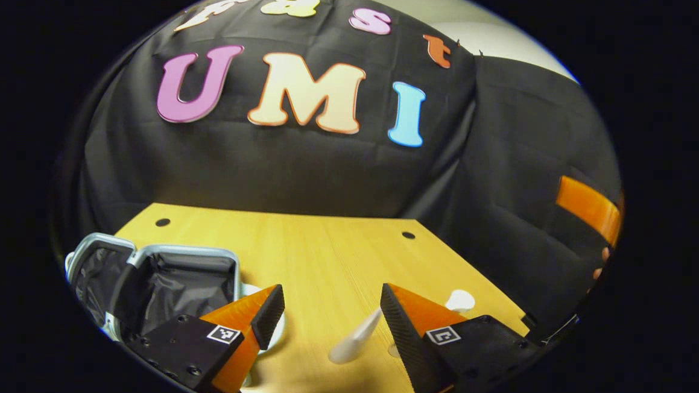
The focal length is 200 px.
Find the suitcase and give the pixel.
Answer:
(154, 282)

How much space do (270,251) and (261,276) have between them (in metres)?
0.094

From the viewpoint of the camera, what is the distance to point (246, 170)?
51.8cm

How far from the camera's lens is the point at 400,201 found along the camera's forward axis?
0.765 meters

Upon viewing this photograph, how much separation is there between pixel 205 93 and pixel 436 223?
1.018 m

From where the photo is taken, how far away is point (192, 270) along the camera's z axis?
0.249 metres

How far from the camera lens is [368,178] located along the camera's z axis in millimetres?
674

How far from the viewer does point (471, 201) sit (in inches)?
28.41

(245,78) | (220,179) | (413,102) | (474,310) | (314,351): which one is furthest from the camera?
(413,102)

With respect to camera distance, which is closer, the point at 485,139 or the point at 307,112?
the point at 307,112

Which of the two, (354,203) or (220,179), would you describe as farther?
(354,203)

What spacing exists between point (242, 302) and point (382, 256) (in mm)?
446

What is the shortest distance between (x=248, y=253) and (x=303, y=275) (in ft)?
0.482

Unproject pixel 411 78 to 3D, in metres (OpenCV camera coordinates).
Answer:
(0.245, -0.513, 0.577)

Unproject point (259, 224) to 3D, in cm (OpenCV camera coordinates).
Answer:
(-26.7, 9.2, 52.0)

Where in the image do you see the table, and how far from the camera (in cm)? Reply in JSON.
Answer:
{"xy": [323, 245], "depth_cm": 49.4}

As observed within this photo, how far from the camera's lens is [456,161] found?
2.573ft

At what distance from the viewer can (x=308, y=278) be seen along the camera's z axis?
365 millimetres

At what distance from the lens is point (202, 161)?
0.452 m
